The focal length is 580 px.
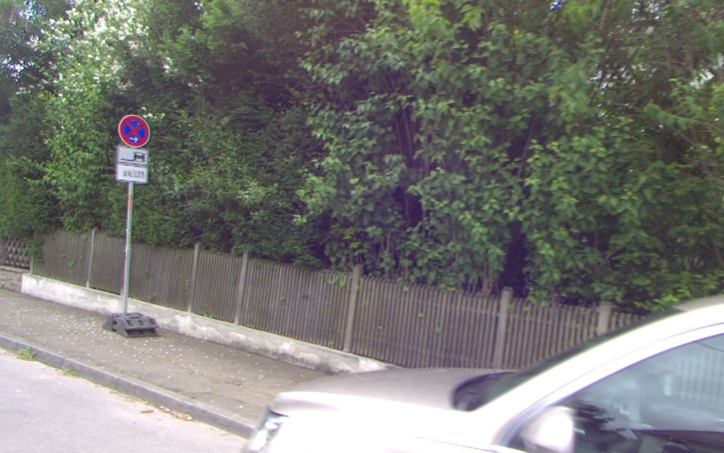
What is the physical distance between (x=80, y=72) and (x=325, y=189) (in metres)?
5.56

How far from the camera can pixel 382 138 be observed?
6.36 meters

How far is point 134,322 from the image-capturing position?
8.01 metres

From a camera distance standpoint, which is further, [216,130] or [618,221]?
[216,130]

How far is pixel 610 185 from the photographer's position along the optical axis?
5.34 metres

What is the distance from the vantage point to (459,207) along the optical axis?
221 inches

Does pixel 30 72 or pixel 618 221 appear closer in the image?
pixel 618 221

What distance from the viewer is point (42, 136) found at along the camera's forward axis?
10.4 m

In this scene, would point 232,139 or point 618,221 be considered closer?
point 618,221

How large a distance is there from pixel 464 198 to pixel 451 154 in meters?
0.46

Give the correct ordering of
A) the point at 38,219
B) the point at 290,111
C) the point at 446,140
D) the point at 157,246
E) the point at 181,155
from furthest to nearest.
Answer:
the point at 38,219 > the point at 157,246 > the point at 181,155 > the point at 290,111 > the point at 446,140

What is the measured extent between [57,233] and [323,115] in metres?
6.55

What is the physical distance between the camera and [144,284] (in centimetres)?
920

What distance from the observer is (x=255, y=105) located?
307 inches

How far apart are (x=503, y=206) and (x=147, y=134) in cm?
535

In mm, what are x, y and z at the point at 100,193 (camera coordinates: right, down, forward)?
(-4135, -482, 9758)

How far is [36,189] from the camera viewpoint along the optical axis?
1064cm

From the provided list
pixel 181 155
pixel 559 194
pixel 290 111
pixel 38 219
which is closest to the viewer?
pixel 559 194

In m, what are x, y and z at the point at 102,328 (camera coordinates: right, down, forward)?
(-3.62, 1.39, 8.43)

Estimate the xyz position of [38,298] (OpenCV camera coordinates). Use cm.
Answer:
(-568, 125, 1080)

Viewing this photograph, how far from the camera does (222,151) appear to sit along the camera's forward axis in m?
7.82

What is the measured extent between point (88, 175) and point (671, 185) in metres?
8.42

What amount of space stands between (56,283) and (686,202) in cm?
996
